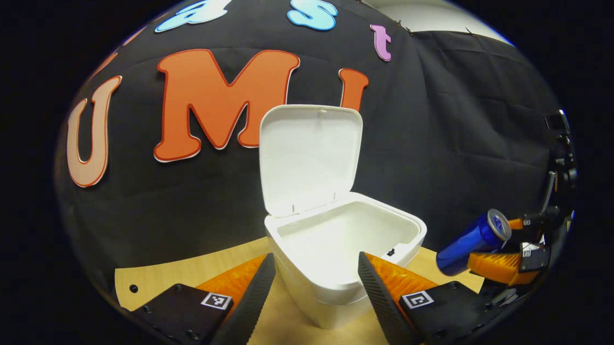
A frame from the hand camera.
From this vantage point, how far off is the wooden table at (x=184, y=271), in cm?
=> 35.9cm
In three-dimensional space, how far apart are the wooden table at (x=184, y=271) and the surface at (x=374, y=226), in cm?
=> 57.4cm
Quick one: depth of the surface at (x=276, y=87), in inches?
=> 16.0in
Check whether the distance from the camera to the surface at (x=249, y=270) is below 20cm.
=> yep
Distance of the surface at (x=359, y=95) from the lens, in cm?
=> 58.1cm
